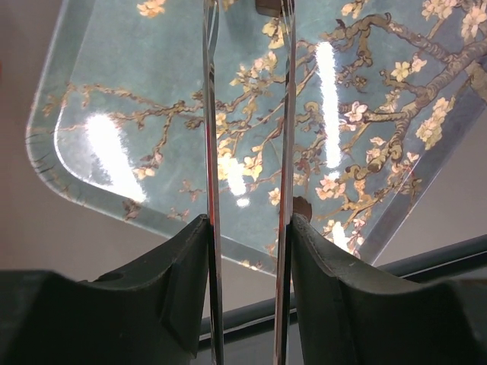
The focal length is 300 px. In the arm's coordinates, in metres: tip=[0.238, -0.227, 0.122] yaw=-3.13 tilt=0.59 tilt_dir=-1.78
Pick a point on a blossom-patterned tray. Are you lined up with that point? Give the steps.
Blossom-patterned tray: at (391, 81)
Going straight down, the gripper lands at: (232, 170)
Gap right in the picture ≈ 0.128 m
Gap up in the picture ≈ 0.070 m
Picture right, in the arm's axes = (cos(yaw), sin(yaw)) = (cos(-3.13), sin(-3.13)) = (-1.000, -0.012)
Picture up, in the arm's axes = (-sin(yaw), cos(yaw)) = (0.012, -1.000)
Move = gap right × picture right + gap up × picture up = 0.128 × (-1.000, -0.012) + 0.070 × (0.012, -1.000) = (-0.127, -0.072) m
Target = tip + move = (0.238, -0.227) + (-0.127, -0.072) = (0.111, -0.299) m
Distance to move = √((-0.127)² + (-0.072)²) = 0.146 m
Lined up (within 0.02 m)? 0.146 ≥ 0.02, so no
